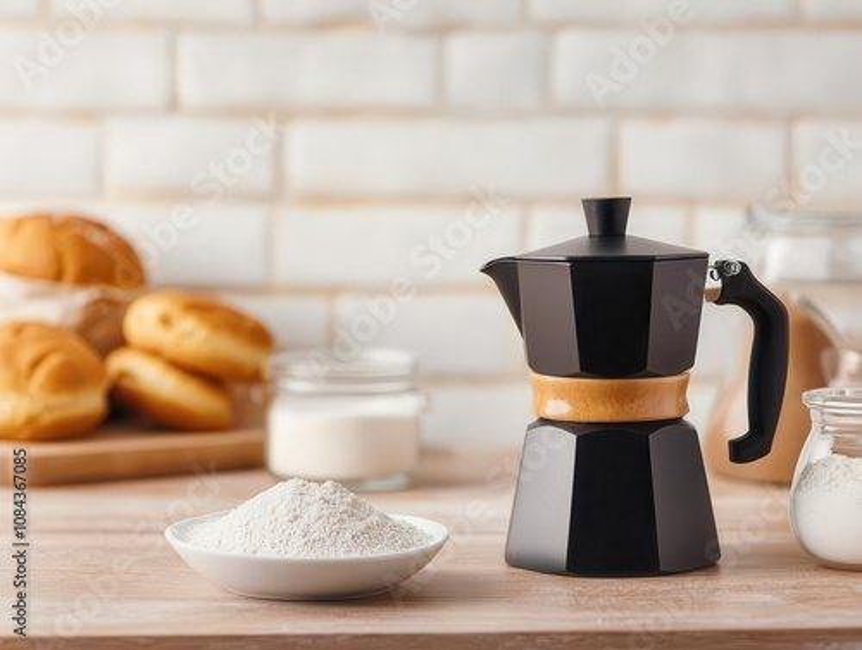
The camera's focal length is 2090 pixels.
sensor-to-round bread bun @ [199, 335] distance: 1240 millimeters
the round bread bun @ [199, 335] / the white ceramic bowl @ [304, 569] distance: 343 millimeters
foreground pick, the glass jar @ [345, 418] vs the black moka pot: the black moka pot
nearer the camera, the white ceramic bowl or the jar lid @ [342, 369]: the white ceramic bowl
